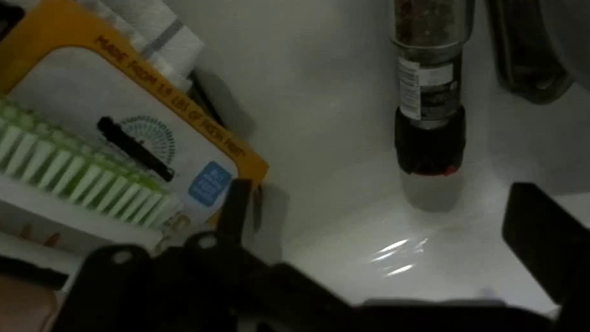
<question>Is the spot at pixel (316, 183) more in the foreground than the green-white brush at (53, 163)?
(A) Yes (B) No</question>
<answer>B</answer>
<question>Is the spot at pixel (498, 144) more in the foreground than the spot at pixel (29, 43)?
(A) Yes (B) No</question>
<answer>B</answer>
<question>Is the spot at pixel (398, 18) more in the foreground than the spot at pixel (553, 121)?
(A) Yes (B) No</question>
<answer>A</answer>
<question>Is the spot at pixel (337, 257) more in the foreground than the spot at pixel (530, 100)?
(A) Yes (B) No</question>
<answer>B</answer>
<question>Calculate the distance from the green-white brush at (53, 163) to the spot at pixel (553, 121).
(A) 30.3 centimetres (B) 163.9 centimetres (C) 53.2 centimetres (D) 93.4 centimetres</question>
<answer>A</answer>
